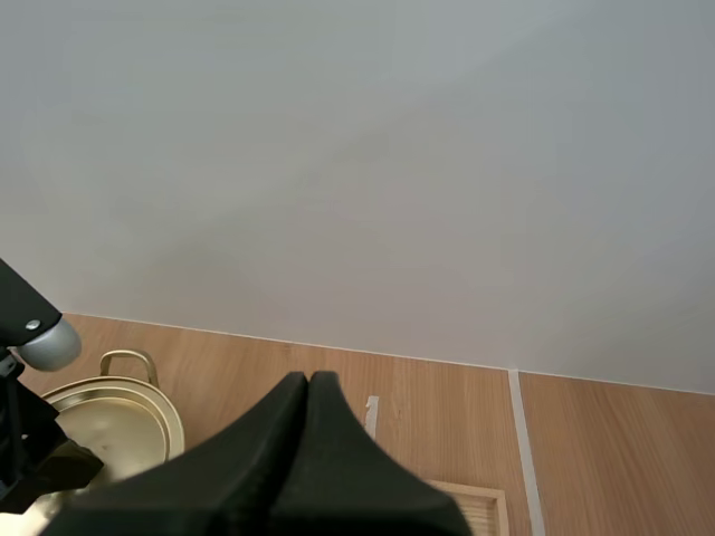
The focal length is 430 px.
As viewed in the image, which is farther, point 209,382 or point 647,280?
point 209,382

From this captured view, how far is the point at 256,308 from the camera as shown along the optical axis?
19.74 inches

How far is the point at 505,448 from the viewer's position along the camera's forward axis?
453 mm

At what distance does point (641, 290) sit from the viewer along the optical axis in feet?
1.321

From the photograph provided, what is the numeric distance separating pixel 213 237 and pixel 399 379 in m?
0.262

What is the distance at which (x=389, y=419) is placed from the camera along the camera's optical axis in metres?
0.472

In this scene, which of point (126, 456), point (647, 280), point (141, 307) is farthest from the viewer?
point (141, 307)

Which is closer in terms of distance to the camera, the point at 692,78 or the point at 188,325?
the point at 692,78

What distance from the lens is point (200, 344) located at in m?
0.534

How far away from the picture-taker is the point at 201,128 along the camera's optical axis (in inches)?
13.31

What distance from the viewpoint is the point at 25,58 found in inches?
12.39

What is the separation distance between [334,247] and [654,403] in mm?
414

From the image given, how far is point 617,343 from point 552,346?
0.066 m

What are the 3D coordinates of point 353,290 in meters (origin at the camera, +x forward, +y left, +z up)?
(0.457, 0.007, -0.020)

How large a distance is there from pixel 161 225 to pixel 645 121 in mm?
412

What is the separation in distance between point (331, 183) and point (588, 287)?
0.854 feet

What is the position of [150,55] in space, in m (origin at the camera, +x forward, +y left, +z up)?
(0.301, 0.147, 0.153)

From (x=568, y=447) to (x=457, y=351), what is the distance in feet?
0.496

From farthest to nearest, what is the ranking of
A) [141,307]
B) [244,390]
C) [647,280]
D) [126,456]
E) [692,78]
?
[141,307]
[244,390]
[647,280]
[126,456]
[692,78]

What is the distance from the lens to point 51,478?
30.3 cm

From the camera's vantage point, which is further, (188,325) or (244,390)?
(188,325)

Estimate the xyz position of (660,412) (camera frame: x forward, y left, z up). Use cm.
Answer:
(48.9, -34.3, -16.0)

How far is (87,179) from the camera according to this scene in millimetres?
391
